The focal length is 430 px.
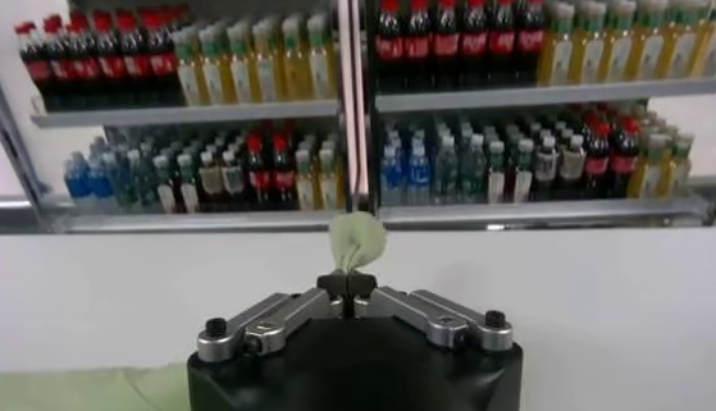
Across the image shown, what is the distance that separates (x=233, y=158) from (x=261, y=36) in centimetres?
35.3

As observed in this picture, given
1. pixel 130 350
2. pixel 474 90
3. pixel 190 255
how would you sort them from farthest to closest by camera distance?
pixel 474 90, pixel 190 255, pixel 130 350

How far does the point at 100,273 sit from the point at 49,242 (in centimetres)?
10.1

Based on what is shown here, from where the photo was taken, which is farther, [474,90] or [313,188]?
[313,188]

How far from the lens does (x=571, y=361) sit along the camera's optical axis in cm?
25.2

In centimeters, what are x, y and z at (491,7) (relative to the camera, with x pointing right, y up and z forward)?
(33.5, 49.9, 107.6)

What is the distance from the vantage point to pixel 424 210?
4.032 feet

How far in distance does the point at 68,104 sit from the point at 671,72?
164.2 cm

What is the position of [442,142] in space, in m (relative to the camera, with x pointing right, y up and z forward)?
(0.236, 0.175, 1.195)

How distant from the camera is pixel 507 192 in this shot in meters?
1.241

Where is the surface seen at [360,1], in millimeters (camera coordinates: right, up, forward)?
(5, 464, 978)

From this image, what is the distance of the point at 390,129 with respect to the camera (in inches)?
53.28

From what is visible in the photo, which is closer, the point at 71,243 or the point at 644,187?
the point at 71,243

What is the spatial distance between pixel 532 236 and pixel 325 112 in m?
0.870

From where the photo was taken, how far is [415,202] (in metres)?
1.265

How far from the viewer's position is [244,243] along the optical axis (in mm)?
389

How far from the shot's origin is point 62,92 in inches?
47.90

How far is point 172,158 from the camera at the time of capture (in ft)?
4.286

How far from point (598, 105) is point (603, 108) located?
0.055 ft

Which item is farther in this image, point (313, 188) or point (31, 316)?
point (313, 188)

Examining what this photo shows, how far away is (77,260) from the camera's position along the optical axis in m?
0.382

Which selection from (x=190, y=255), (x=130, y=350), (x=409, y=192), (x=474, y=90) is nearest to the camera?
(x=130, y=350)

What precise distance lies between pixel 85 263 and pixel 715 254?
20.94 inches
